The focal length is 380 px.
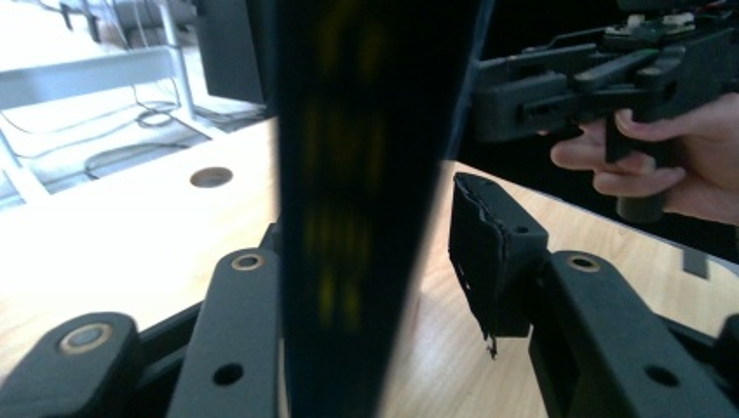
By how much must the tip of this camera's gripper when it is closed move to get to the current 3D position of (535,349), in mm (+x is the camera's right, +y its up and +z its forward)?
(23, -26, -37)

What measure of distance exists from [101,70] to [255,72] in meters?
0.630

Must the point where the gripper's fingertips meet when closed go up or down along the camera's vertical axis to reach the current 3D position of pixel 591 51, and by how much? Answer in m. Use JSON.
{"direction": "up", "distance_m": 0.090}

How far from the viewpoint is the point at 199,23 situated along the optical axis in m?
1.802

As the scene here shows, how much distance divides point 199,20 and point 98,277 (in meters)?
1.853

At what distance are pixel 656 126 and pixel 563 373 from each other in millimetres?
161

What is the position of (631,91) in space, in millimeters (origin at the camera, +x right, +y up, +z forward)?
(107, 48, 152)

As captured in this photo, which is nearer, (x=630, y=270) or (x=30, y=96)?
(x=630, y=270)

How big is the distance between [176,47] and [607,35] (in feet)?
6.582

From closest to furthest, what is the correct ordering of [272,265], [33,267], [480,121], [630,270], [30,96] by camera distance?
1. [272,265]
2. [480,121]
3. [33,267]
4. [630,270]
5. [30,96]

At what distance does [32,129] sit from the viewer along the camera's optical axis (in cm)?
182.4

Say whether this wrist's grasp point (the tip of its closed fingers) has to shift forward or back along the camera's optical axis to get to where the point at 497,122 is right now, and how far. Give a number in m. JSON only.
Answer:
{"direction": "forward", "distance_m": 0.055}

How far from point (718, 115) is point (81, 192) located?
54.1cm

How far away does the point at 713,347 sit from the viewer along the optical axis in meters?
0.060

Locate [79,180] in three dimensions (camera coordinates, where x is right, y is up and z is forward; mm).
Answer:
(-1171, 116, 1514)

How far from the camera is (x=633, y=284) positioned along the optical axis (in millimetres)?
344

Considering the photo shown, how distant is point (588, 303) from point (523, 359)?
0.249m

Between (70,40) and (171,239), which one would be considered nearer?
(171,239)

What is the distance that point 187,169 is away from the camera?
46.5 cm

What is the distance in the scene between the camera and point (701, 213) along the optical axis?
0.722 feet

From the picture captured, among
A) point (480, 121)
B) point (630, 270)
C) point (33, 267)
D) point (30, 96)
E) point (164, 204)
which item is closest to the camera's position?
point (480, 121)

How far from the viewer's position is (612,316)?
0.193 feet

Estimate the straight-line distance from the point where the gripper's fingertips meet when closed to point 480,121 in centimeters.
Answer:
8.5

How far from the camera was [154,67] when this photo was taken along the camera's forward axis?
1.760m

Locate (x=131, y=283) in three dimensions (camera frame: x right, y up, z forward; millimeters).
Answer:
(-199, -62, 315)

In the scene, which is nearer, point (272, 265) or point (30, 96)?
point (272, 265)

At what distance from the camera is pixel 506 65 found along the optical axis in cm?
22.1
